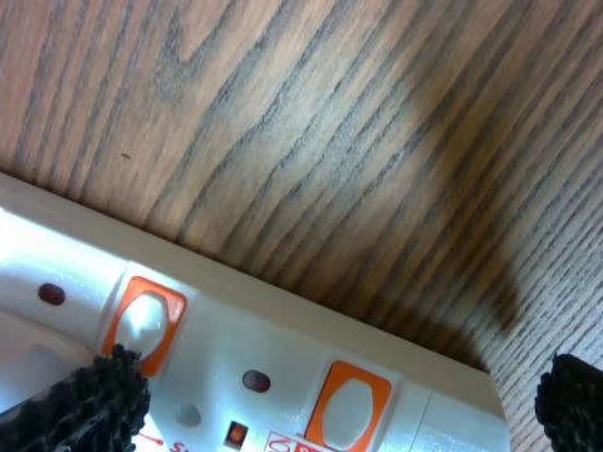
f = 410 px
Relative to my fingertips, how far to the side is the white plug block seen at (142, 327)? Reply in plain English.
Laterally, the white plug block seen at (142, 327) lies away from the gripper tips by 51 mm left.
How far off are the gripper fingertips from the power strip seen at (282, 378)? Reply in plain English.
Measured at the fingertips, my distance to the power strip seen at (282, 378) is 18 mm.
